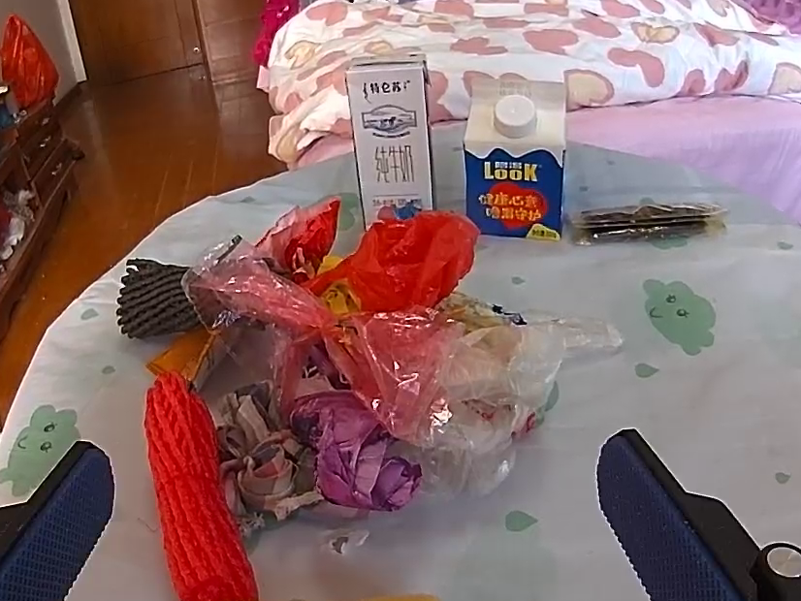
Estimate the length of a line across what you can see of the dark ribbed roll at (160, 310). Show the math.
Real span ≈ 4.6 cm
Opposite edges: (160, 262), (160, 337)
Span in the image = 337 - 262 = 75 px
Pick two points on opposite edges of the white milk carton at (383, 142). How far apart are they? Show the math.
Real span ≈ 5.5 cm
Opposite edges: (353, 145), (429, 138)
Span in the image = √((429 - 353)² + (145 - 138)²) = 76 px
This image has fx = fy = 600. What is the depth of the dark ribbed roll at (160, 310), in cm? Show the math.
Depth = focal length · real span / span in the image = 600 · 4.6 / 75 = 36.8 cm
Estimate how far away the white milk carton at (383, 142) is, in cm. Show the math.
Depth = focal length · real span / span in the image = 600 · 5.5 / 76 = 43.4 cm
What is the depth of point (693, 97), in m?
1.055
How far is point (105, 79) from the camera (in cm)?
379.8
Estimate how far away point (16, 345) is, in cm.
140.3
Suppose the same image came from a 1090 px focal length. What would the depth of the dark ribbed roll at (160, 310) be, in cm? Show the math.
Depth = focal length · real span / span in the image = 1090 · 4.6 / 75 = 66.9 cm
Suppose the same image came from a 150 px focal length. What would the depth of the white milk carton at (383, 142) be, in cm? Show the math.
Depth = focal length · real span / span in the image = 150 · 5.5 / 76 = 10.9 cm
